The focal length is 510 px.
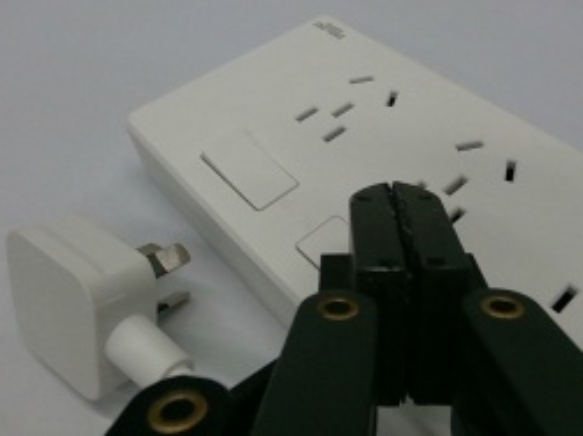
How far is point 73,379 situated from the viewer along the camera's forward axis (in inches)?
4.99

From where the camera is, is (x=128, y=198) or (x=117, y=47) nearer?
(x=128, y=198)

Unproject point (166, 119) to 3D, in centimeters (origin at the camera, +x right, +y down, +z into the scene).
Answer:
(-3.8, -3.1, 16.0)

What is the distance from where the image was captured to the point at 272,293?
127 mm

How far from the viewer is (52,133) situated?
0.201m

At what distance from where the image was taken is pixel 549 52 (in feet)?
0.642

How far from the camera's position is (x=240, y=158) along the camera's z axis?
0.472 feet

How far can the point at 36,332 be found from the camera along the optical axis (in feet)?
0.431

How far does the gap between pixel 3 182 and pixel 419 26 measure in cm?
17.6

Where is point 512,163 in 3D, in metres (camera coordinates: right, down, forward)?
(0.060, -0.015, 0.131)

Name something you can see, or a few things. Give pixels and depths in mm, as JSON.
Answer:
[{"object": "white power strip", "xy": [507, 205], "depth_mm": 121}, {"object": "white plug", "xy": [82, 300], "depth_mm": 110}]

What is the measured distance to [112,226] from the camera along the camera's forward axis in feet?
0.549

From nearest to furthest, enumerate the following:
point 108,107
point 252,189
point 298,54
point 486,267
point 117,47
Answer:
point 486,267, point 252,189, point 298,54, point 108,107, point 117,47

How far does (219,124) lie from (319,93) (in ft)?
0.106

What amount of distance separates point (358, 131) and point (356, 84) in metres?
0.023

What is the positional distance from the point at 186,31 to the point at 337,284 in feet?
0.627

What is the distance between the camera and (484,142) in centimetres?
13.6

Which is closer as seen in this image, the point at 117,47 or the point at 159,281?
the point at 159,281
